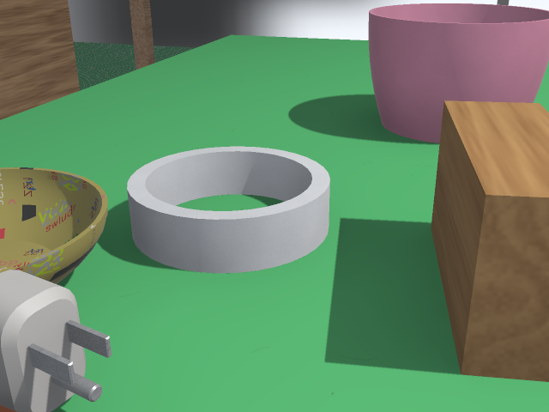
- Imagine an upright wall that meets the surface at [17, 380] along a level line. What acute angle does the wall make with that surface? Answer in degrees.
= 0
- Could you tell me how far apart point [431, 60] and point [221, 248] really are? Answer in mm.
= 204
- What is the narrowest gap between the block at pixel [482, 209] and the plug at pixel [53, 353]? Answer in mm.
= 103
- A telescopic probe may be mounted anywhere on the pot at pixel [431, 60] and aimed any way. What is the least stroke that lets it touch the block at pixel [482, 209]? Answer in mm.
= 118
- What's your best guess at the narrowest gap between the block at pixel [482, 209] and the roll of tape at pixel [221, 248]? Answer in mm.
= 47
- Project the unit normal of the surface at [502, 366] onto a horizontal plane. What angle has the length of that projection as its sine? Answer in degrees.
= 90
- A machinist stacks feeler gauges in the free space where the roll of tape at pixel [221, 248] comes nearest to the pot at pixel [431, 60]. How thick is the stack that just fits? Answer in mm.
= 119
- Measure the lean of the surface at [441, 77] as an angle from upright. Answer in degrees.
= 8
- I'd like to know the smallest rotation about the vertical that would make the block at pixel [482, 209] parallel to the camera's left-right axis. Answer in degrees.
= 82
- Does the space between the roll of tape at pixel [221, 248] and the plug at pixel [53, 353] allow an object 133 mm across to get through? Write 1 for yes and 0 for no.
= 0
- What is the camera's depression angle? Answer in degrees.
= 24
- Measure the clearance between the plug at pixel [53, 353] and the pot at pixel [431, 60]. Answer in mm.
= 276
